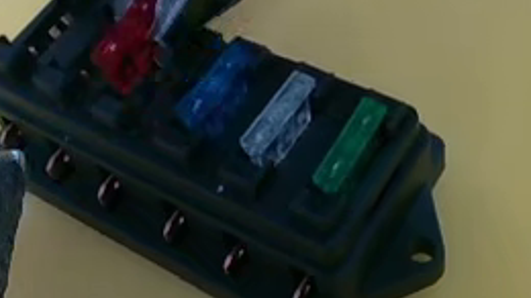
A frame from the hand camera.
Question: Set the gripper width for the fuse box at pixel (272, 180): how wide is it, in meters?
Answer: 0.047 meters.

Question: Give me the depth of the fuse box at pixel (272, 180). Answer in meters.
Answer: 0.141 meters.

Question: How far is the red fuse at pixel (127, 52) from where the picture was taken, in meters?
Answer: 0.155 meters.

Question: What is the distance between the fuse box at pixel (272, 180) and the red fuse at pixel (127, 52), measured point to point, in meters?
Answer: 0.038 meters.

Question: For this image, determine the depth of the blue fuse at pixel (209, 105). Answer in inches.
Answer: 5.7 inches.

